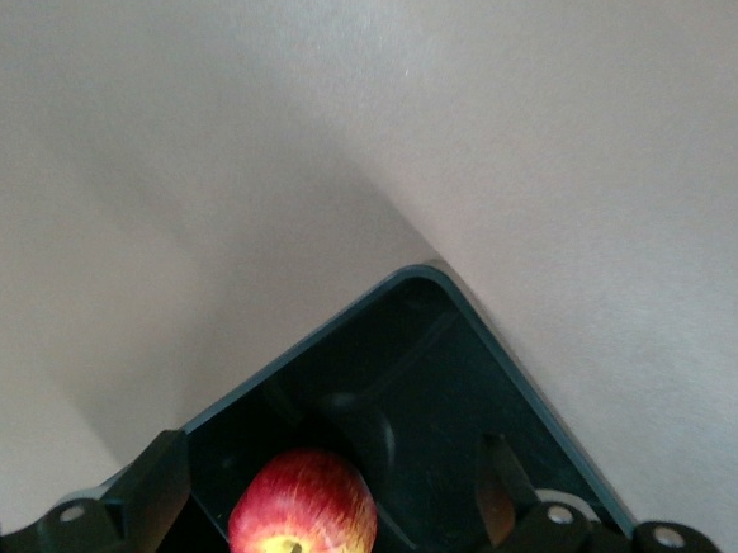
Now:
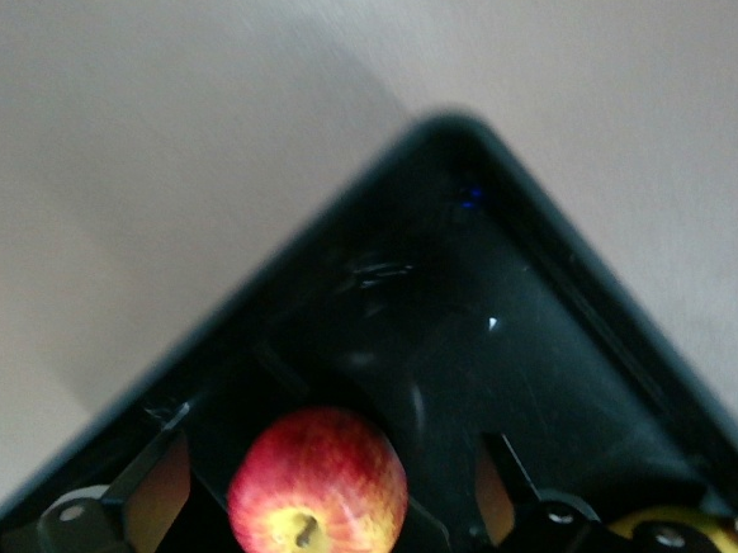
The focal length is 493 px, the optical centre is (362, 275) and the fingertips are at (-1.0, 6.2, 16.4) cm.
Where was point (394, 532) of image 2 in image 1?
out of view
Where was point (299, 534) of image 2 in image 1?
out of view
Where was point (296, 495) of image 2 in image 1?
[287, 526]
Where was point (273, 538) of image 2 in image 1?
out of view
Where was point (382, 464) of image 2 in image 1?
[357, 502]
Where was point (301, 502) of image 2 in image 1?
[290, 532]
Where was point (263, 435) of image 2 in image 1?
[261, 473]
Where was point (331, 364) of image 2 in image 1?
[319, 405]
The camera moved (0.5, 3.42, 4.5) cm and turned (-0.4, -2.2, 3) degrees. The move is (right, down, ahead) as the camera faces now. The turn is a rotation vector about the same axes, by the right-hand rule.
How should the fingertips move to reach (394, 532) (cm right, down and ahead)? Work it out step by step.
Same point in image 1: out of view, so can't triangulate
Estimated depth ≈ 19.4 cm
Right of the camera = (x - centre x) * depth / focal length = (394 - 362) * 19.4 / 493 = 1.3 cm
Down from the camera = (y - centre y) * depth / focal length = (532 - 275) * 19.4 / 493 = 10.1 cm
Offset = (right, down, depth) - fingertips = (1.3, 10.1, 19.4) - (-1.0, 6.2, 16.4) = (2.3, 3.9, 3.0) cm
Between the fingers? no
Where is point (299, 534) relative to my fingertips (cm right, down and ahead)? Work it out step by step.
Same point in image 1: out of view, so can't triangulate
Estimated depth ≈ 19.1 cm
Right of the camera = (x - centre x) * depth / focal length = (299 - 362) * 19.1 / 493 = -2.4 cm
Down from the camera = (y - centre y) * depth / focal length = (534 - 275) * 19.1 / 493 = 10.0 cm
Offset = (right, down, depth) - fingertips = (-2.4, 10.0, 19.1) - (-1.0, 6.2, 16.4) = (-1.4, 3.8, 2.7) cm
Between the fingers? no
